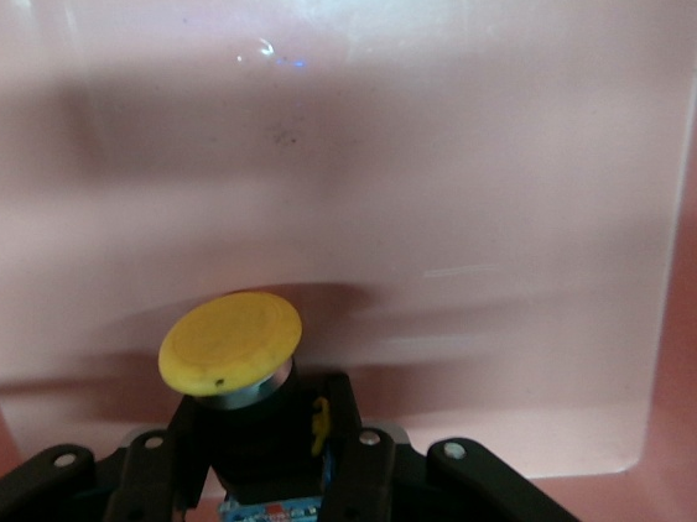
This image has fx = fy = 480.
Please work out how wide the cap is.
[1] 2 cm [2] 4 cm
[2]
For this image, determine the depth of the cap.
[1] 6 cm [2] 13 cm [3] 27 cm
[2]
